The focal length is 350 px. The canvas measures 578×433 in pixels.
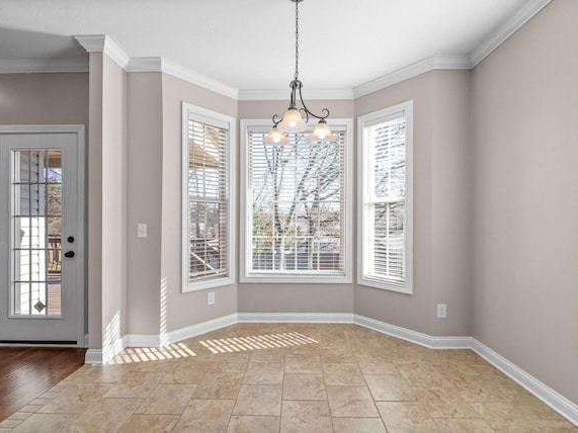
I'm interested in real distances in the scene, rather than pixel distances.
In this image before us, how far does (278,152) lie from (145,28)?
185 cm

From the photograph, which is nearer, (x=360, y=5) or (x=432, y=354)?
(x=360, y=5)

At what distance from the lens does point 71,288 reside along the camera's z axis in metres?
3.52

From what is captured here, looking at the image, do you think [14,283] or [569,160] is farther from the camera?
[14,283]

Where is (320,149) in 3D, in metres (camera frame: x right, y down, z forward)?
(0.38, -0.81, 4.20)

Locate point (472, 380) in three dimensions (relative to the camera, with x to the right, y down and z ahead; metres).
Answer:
(1.43, 1.28, 2.71)

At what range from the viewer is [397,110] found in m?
3.69

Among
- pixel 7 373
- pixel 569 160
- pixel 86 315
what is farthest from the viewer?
pixel 86 315

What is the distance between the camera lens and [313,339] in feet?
12.0

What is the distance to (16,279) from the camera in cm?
356

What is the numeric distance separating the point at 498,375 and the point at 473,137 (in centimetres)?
212

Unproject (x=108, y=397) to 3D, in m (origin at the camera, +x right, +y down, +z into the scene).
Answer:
(-1.28, 1.28, 2.52)

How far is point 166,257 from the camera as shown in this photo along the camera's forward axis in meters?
3.57

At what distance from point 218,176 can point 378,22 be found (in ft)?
7.47

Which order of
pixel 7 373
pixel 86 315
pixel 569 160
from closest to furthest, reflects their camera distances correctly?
pixel 569 160, pixel 7 373, pixel 86 315

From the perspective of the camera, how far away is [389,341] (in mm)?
3578

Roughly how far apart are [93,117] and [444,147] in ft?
10.6

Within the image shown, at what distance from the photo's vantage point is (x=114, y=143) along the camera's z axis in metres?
3.32

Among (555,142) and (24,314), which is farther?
(24,314)

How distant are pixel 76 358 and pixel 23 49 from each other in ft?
9.50

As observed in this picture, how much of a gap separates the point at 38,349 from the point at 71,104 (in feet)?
7.95

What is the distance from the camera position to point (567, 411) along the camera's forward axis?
85.9 inches

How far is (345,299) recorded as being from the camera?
13.8 ft
